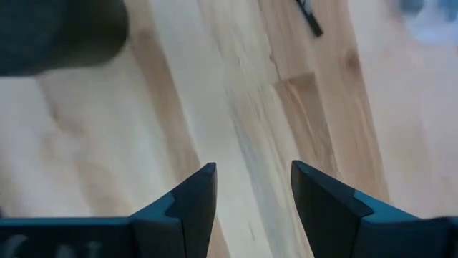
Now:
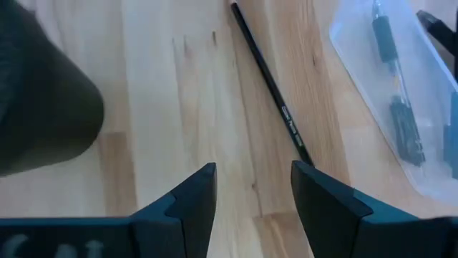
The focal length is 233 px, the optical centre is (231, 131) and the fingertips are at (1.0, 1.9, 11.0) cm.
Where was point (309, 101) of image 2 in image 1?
out of view
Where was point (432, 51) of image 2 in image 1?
out of view
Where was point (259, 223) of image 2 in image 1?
[280, 89]
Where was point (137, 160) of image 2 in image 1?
[167, 51]
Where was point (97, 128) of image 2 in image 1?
[126, 26]
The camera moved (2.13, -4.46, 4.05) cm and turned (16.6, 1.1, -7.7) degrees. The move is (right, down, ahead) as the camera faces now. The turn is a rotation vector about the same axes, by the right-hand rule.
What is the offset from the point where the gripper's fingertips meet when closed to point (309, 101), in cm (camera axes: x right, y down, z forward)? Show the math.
In image 1: out of view, so can't triangulate
Depth ~ 21.1 cm
Right of the camera = (x - centre x) * depth / focal length = (309 - 231) * 21.1 / 233 = 7.1 cm
Down from the camera = (y - centre y) * depth / focal length = (101 - 131) * 21.1 / 233 = -2.7 cm
From the fingertips = (right, down, depth) - fingertips = (7.1, -2.7, 21.1) - (1.0, 1.9, 11.0) = (6.1, -4.6, 10.1) cm
Would closing now pinch that exact spot? no
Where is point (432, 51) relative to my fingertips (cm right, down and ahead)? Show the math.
In image 1: out of view, so can't triangulate
Depth ~ 21.5 cm
Right of the camera ~ 18.9 cm
Down from the camera ~ -7.4 cm
From the fingertips = (right, down, depth) - fingertips = (18.9, -7.4, 21.5) - (1.0, 1.9, 11.0) = (17.9, -9.3, 10.5) cm
Would closing now pinch that exact spot? no
